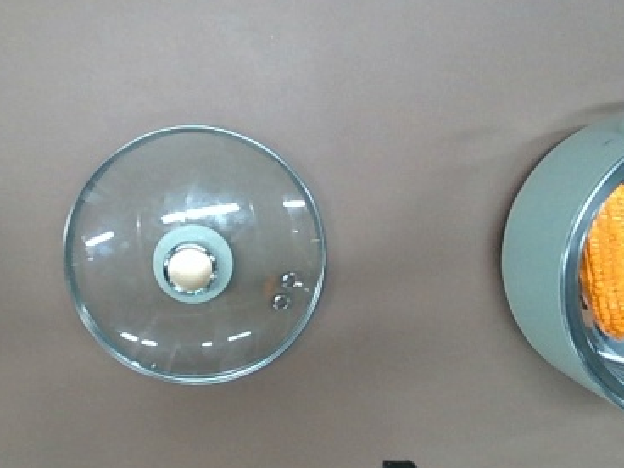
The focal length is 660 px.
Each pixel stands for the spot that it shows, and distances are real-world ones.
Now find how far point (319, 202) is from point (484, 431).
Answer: Approximately 26.8 centimetres.
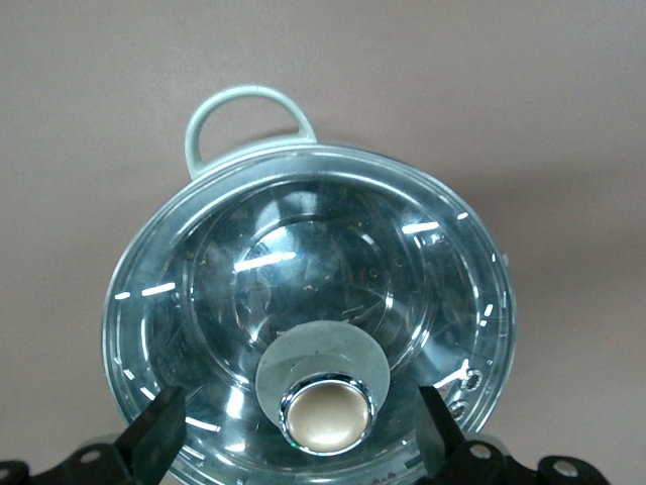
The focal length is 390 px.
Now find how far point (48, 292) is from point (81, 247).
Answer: Approximately 5.2 centimetres.
